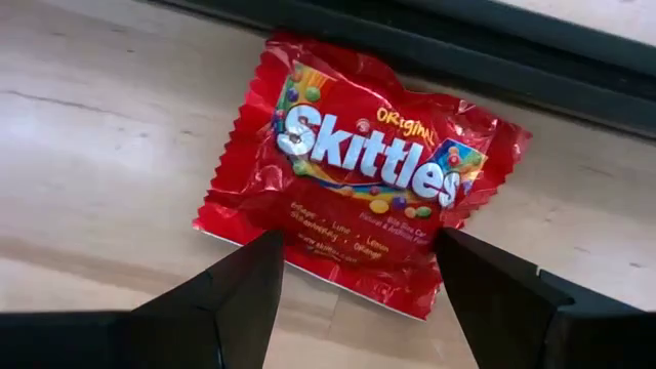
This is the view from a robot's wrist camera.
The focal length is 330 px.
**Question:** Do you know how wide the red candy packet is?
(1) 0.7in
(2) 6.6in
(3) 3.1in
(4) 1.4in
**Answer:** (3)

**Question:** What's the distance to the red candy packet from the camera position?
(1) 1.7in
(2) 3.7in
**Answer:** (2)

